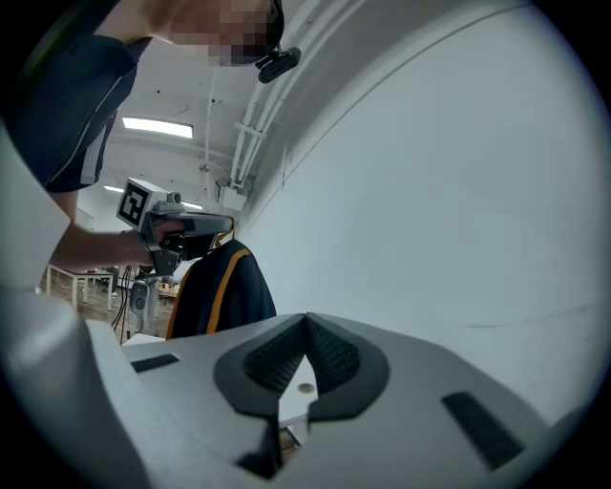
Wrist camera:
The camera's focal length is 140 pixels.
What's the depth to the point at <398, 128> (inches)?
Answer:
About 16.7 in from the camera.
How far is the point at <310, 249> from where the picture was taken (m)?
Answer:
The depth is 0.791 m.
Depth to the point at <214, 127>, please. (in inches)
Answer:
I'd say 78.1 in.
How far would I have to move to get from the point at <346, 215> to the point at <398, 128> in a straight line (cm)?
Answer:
Close to 42.1 cm.
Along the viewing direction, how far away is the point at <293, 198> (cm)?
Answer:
It's about 116.0 cm away.
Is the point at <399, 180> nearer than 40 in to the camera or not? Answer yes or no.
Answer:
yes
